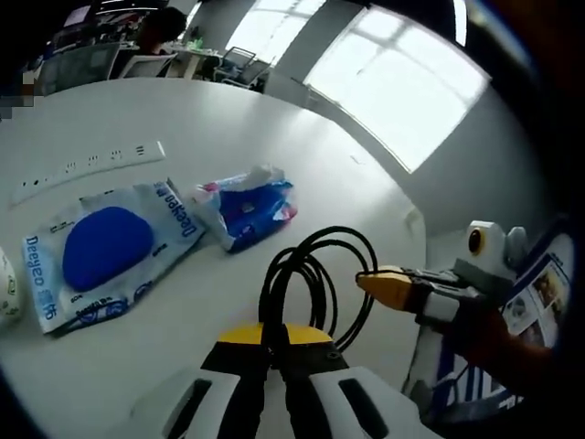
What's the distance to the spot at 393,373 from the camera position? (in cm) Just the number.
21.4
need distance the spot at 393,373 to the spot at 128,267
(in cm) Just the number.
39.0
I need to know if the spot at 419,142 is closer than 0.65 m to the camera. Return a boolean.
False
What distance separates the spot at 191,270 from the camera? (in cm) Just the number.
18.0
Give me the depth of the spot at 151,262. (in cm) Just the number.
15.5
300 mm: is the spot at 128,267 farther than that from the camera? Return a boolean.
False
